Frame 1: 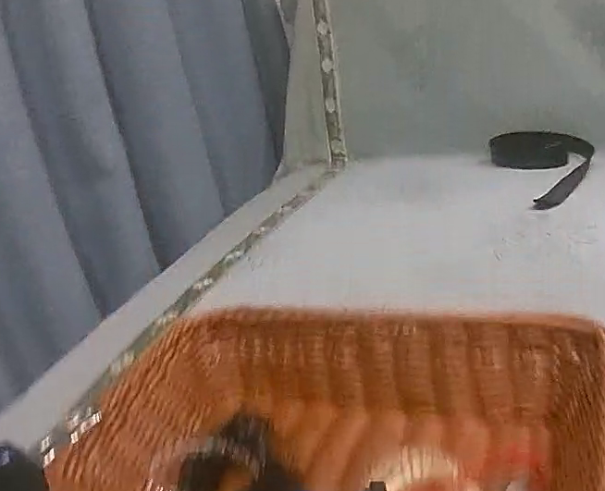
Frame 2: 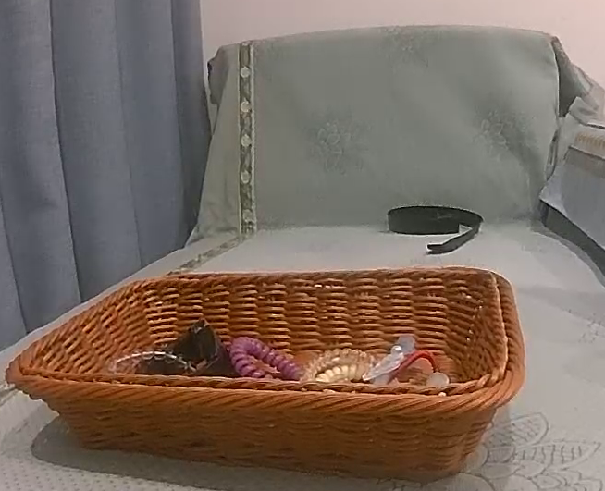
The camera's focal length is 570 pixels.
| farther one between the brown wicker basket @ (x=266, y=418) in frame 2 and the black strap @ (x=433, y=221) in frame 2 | black strap |
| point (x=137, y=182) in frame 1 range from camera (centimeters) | 87 |
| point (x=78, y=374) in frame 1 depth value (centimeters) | 52 |
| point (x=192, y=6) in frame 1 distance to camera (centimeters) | 100 |
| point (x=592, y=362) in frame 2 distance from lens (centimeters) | 39 |
